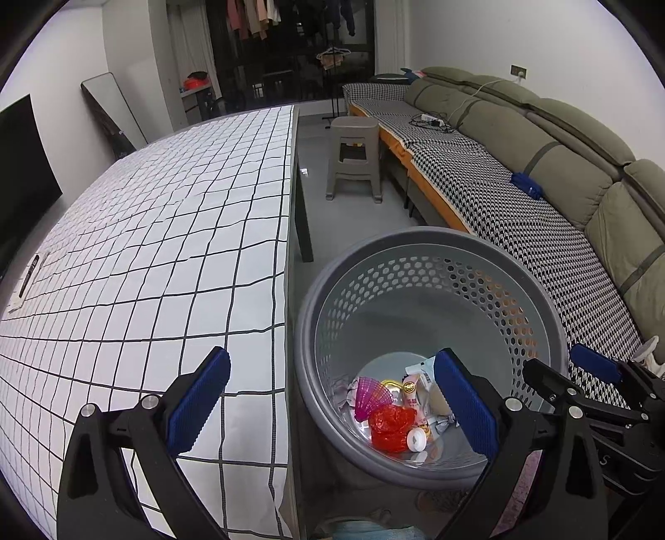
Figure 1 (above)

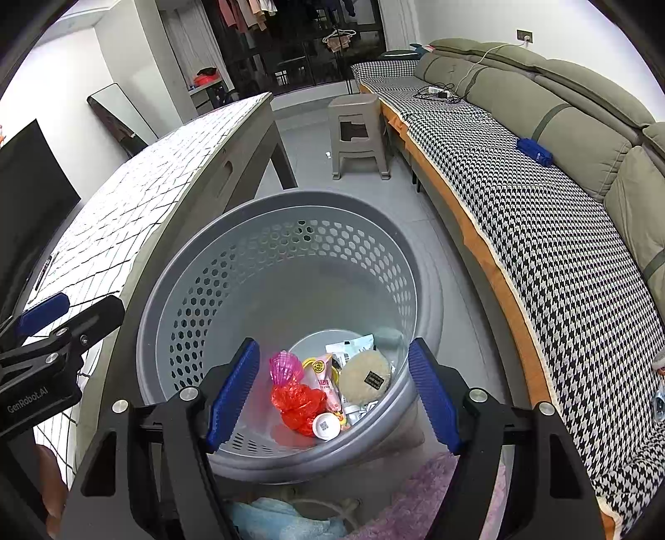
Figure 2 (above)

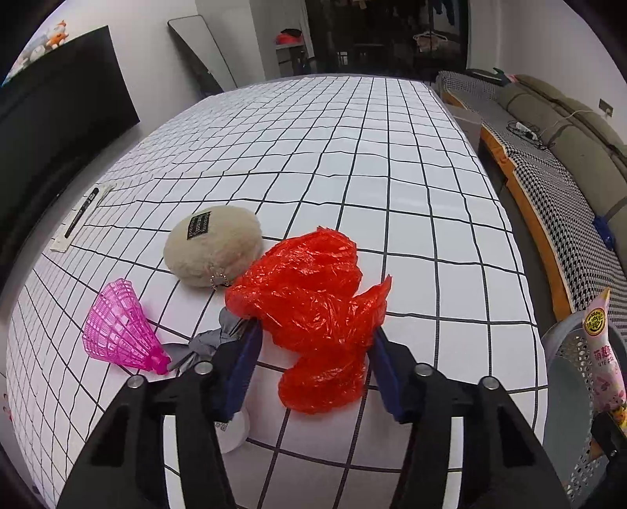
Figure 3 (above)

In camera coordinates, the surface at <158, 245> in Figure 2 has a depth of 23 cm.
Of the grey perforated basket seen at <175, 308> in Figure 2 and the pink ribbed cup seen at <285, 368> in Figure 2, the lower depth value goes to the grey perforated basket.
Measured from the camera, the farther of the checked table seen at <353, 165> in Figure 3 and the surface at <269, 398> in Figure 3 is the checked table seen at <353, 165> in Figure 3.
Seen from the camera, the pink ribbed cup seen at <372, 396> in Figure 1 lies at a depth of 36 cm.
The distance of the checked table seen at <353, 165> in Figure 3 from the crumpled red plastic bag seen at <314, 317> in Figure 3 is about 20 cm.
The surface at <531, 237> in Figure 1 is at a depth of 64 cm.
